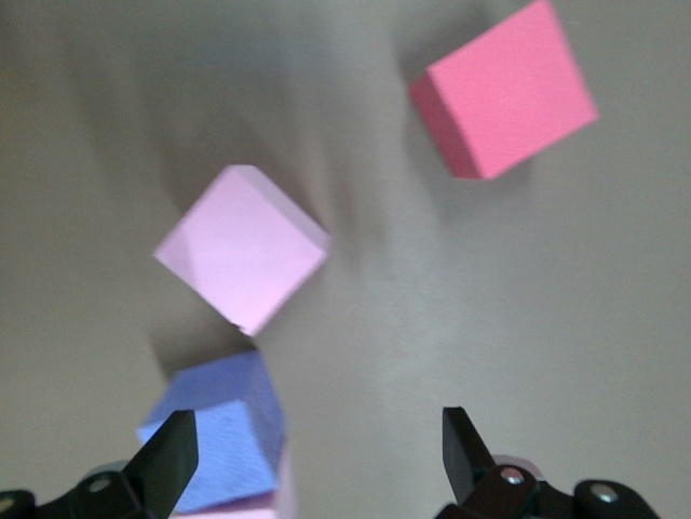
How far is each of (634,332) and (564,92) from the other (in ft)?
0.610

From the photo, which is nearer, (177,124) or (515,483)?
(515,483)

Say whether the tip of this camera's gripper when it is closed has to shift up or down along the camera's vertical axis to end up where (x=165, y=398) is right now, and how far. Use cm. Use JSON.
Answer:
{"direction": "down", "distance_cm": 2.2}

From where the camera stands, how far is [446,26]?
23.8 cm

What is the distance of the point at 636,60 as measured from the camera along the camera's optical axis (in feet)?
0.809

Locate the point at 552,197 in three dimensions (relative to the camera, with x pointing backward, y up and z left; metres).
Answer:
(-0.263, 0.040, -0.129)

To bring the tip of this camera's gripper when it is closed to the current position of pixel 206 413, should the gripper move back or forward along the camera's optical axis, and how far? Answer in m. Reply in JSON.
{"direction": "forward", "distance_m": 0.058}

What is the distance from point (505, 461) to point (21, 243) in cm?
35.1

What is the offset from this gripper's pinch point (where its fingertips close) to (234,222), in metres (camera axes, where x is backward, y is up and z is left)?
(-0.035, 0.078, 0.043)

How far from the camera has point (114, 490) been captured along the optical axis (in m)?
0.100

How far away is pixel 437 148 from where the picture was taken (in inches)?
9.98

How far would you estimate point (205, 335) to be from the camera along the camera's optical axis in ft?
0.903

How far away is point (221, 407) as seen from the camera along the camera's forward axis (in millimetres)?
222

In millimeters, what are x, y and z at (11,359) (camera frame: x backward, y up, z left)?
(-273, -65, 222)

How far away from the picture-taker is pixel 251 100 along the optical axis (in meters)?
0.243

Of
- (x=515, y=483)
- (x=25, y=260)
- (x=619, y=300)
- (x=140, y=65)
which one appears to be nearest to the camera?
(x=515, y=483)

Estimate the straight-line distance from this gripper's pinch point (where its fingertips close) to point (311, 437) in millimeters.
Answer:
146

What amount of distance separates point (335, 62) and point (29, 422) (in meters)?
0.311

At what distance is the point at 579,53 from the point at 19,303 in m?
0.378

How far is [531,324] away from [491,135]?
14.5cm

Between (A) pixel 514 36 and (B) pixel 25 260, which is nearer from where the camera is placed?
(A) pixel 514 36

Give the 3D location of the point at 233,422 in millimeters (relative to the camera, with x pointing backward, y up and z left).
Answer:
(-223, -86, 61)

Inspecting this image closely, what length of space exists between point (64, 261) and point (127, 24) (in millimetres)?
146

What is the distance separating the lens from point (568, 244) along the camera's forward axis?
0.270m

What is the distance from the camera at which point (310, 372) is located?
283 mm

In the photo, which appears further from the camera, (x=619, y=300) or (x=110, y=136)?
(x=619, y=300)

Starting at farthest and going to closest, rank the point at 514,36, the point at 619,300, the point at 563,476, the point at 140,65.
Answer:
the point at 563,476, the point at 619,300, the point at 140,65, the point at 514,36
